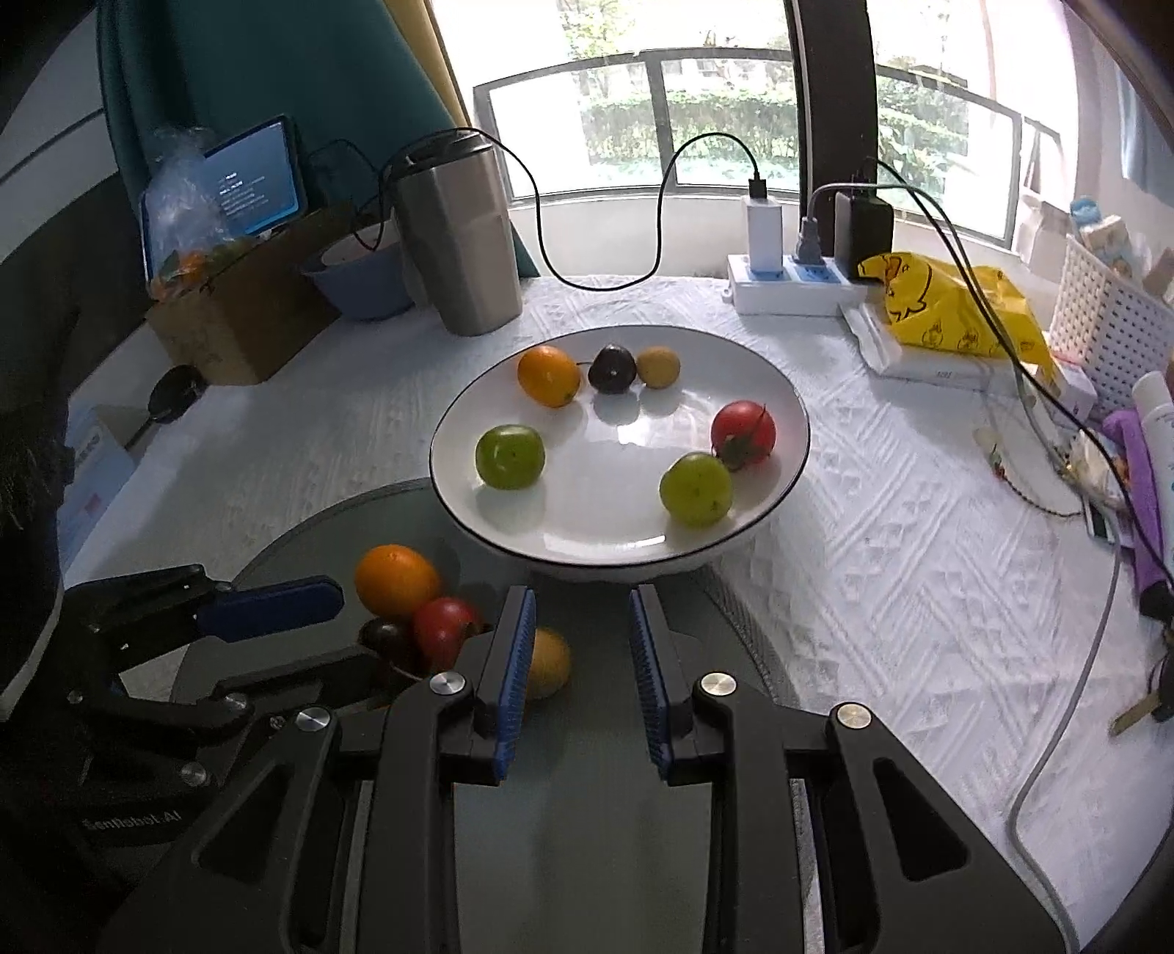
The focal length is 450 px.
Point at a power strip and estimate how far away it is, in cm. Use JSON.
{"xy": [800, 289], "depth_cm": 28.9}
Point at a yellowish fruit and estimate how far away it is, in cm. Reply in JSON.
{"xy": [552, 654], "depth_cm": 13.9}
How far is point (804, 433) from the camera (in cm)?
17.5
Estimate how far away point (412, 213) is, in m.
0.282
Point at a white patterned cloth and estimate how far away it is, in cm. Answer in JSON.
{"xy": [902, 584], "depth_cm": 14.8}
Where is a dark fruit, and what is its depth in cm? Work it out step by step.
Pixel: (613, 369)
Opposite edges: (598, 390), (628, 351)
Size in the image = √((628 - 598)² + (390 - 351)²) = 49 px
True size ≈ 2.8 cm
Depth = focal length · true size / size in the image = 450 · 2.8 / 49 = 25.7 cm
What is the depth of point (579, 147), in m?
1.528
